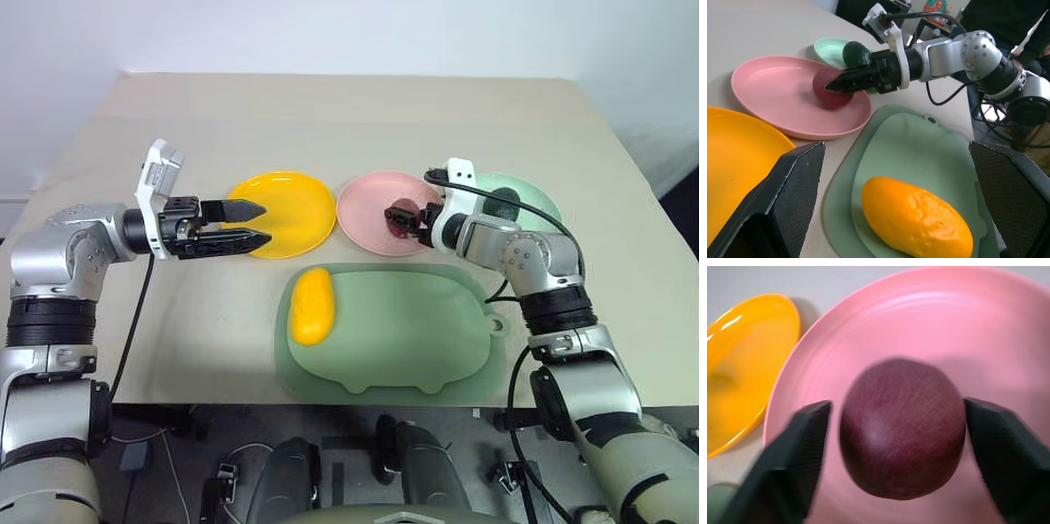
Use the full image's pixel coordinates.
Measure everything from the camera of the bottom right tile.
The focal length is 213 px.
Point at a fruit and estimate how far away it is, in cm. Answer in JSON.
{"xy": [902, 436], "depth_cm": 7.3}
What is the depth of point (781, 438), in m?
0.067
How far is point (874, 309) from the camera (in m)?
0.177
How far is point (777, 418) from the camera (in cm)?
15.5
